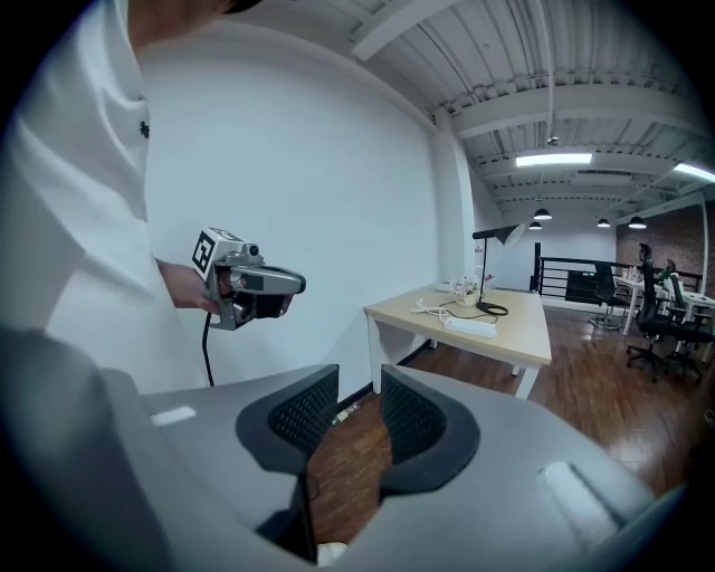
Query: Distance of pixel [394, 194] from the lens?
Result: Approx. 125.9 cm.
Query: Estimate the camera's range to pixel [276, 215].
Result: Approx. 74.5 cm.
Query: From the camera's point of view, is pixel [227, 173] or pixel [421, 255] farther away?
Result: Pixel [421, 255].
